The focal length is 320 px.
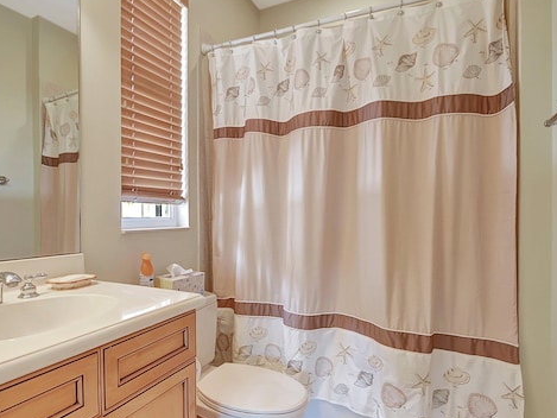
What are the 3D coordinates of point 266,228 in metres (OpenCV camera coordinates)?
(-0.07, 0.10, 1.78)

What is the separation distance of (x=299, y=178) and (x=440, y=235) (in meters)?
0.69

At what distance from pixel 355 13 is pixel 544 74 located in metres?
0.83

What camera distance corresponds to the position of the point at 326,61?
5.41ft

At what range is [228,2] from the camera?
2.14 meters

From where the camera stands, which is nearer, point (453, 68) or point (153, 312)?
point (153, 312)

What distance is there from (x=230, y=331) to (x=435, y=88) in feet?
5.34

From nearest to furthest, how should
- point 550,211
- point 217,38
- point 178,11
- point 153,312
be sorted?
1. point 153,312
2. point 550,211
3. point 178,11
4. point 217,38

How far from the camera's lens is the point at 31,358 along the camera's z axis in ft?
1.84

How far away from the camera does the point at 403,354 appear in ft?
4.84

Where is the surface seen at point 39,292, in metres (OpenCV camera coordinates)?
(-0.76, 0.26, 0.99)

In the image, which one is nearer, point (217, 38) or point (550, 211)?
point (550, 211)

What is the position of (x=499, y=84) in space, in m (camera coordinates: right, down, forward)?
(0.92, -0.52, 1.40)

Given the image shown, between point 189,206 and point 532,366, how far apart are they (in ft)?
5.62

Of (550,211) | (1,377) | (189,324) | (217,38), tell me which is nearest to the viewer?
(1,377)

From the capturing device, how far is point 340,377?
1.63 meters

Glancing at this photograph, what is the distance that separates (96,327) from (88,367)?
8cm

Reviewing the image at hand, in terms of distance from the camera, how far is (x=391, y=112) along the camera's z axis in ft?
5.02

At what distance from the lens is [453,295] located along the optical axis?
1476 millimetres

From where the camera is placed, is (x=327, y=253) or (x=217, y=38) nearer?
(x=327, y=253)

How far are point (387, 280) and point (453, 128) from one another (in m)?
0.73

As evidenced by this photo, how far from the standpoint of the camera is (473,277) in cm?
144

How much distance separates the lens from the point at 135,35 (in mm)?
1475
